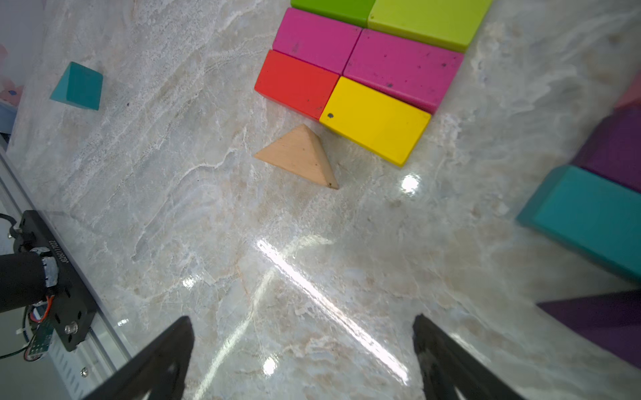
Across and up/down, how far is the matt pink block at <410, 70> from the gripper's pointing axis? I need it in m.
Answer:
You'd move 0.060 metres to the right and 0.093 metres up.
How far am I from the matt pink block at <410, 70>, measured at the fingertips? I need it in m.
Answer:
0.141 metres away.
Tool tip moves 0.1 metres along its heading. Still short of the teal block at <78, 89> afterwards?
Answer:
Yep.
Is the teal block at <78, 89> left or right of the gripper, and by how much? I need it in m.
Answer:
Something like 0.261 metres to the left.
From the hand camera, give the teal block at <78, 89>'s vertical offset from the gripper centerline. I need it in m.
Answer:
Approximately 0.080 metres up.
